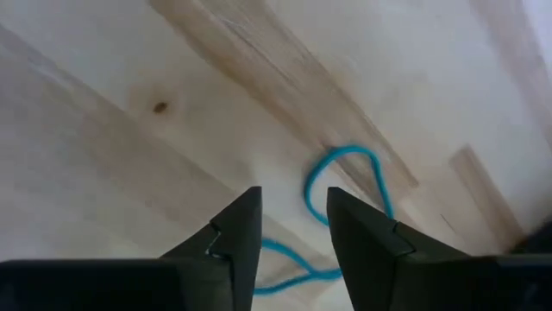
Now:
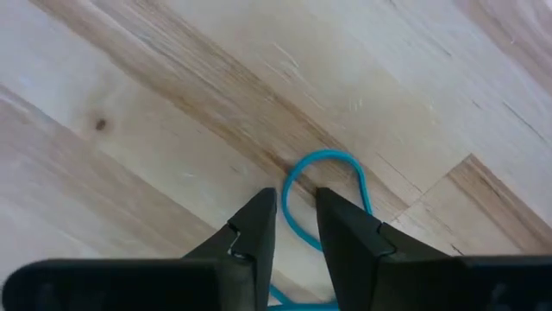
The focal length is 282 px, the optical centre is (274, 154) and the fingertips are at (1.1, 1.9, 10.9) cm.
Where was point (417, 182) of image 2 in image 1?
[424, 164]
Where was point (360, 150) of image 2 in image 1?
[394, 140]
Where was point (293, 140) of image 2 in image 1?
[344, 128]
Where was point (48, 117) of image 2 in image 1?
[102, 98]
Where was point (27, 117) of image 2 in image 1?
[76, 97]
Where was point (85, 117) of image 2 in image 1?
[146, 101]
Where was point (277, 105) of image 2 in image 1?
[336, 97]
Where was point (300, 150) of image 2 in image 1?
[347, 138]
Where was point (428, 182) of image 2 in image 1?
[434, 166]
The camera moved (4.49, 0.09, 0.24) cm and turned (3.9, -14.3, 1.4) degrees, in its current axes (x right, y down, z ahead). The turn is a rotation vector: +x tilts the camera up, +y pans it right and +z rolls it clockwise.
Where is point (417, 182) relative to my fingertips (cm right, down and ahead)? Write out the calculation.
In image 1: (424, 164)
Lens distortion: small
With the camera's turn undone = (424, 164) rotated by (-3.9, 14.3, -1.4) degrees = (532, 182)
Parallax in x = 532 − 417 = 115 px
Pixels from centre = 532 − 274 = 258 px
Depth = (focal length × move right − pixels from centre × move ahead) / parallax = (282 × 4.49 − 258 × 0.24) / 115 = (1266.18 − 61.92) / 115 = 1204.26 / 115 = 10.5 cm
Right of the camera = (x − centre x) × depth / focal length = (417 − 274) × 10.5 / 282 = 5.3 cm
Down from the camera = (y − centre y) × depth / focal length = (182 − 154) × 10.5 / 282 = 1.0 cm
Offset = (right, down, depth) − fingertips = (5.3, 1.0, 10.5) − (1.1, 1.9, 10.9) = (4.2, -0.9, -0.4) cm
Would the fingertips close on that exact spot? maybe
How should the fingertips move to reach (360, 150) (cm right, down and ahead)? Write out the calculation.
In image 1: (394, 140)
Lens distortion: small
With the camera's turn undone = (394, 140) rotated by (-3.9, 14.3, -1.4) degrees = (489, 154)
Parallax in x = 489 − 360 = 129 px
Pixels from centre = 489 − 274 = 215 px
Depth = (focal length × move right − pixels from centre × move ahead) / parallax = (282 × 4.49 − 215 × 0.24) / 129 = (1266.18 − 51.6) / 129 = 1214.58 / 129 = 9.4 cm
Right of the camera = (x − centre x) × depth / focal length = (360 − 274) × 9.4 / 282 = 2.9 cm
Down from the camera = (y − centre y) × depth / focal length = (150 − 154) × 9.4 / 282 = -0.1 cm
Offset = (right, down, depth) − fingertips = (2.9, -0.1, 9.4) − (1.1, 1.9, 10.9) = (1.8, -2.0, -1.5) cm
Would the fingertips close on that exact spot? no
